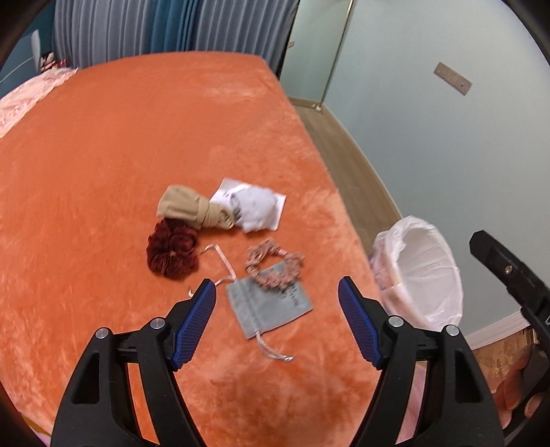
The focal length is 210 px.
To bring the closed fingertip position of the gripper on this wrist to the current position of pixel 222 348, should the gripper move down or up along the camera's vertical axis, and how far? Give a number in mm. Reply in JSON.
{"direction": "down", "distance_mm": 110}

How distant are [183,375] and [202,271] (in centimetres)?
13.8

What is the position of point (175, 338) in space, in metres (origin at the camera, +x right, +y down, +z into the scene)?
(-0.038, 0.044, 0.065)

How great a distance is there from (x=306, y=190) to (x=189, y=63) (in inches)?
37.89

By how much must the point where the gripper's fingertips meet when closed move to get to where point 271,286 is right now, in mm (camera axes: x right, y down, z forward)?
(-5, 43, 122)

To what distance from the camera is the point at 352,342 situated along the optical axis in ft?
0.80

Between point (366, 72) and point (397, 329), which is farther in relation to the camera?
point (366, 72)

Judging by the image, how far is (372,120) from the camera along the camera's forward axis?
128.8 cm

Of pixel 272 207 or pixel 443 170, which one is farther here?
pixel 443 170

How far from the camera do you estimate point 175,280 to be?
24.4 centimetres

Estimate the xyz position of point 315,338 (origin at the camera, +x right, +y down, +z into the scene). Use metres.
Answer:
(0.050, 0.146, 0.239)

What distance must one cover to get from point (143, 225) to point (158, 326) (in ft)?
0.85

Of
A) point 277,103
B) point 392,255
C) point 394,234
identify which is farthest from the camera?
point 277,103

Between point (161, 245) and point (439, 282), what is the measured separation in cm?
57.5

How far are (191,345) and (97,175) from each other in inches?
16.29

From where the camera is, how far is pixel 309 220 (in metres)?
0.35

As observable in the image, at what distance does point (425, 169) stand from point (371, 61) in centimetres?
96.5

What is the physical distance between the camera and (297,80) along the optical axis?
5.566 feet

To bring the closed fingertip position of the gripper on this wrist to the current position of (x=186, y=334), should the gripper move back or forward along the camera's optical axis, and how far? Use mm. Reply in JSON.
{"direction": "back", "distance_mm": 60}

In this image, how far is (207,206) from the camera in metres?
0.27

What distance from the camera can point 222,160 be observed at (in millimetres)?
390

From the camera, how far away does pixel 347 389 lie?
20.2 cm

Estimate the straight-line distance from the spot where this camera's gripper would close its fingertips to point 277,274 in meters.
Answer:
0.14

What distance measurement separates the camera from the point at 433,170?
2.874 ft

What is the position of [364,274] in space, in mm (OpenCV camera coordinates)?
(146, 83, 321)

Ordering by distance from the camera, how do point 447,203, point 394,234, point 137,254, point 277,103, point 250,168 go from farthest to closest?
point 447,203 → point 277,103 → point 250,168 → point 394,234 → point 137,254
